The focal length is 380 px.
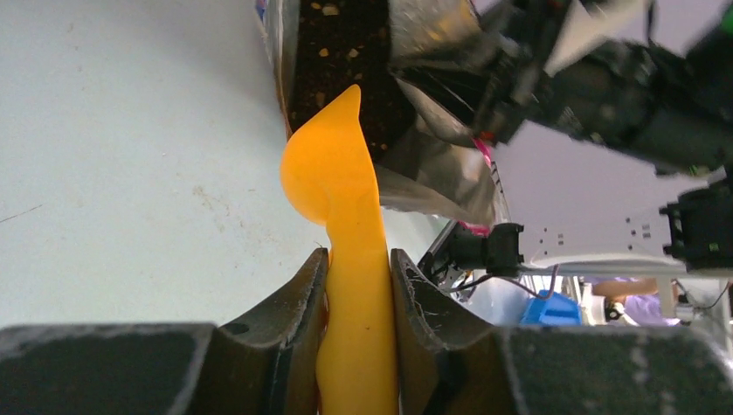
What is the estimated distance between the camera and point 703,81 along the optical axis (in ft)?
0.567

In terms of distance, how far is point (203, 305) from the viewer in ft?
1.097

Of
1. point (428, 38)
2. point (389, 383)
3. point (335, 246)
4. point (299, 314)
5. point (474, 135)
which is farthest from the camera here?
point (474, 135)

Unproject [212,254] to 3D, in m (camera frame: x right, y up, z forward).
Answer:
(-0.142, -0.044, 0.346)

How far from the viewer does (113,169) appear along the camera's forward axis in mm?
289

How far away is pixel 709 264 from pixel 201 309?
0.512 meters

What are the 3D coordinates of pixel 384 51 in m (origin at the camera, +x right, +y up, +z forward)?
(0.014, 0.120, 0.289)

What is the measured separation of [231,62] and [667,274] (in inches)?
21.85

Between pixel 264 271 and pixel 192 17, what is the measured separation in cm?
25.4

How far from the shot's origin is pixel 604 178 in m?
0.789

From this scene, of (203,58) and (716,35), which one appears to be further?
(203,58)

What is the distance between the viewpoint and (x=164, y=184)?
0.318m

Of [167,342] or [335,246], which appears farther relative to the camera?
[335,246]

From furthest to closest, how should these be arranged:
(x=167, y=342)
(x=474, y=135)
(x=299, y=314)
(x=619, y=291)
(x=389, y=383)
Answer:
1. (x=619, y=291)
2. (x=474, y=135)
3. (x=389, y=383)
4. (x=299, y=314)
5. (x=167, y=342)

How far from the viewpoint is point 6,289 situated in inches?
9.35

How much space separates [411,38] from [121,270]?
0.273m

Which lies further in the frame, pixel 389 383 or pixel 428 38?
pixel 428 38

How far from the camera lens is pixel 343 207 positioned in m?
0.152

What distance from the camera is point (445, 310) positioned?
84 millimetres

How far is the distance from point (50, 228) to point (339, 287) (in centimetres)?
24.7

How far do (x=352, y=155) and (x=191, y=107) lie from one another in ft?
0.795

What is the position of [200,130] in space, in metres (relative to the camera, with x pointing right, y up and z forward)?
(-0.154, 0.071, 0.347)

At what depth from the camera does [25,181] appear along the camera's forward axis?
0.819 feet
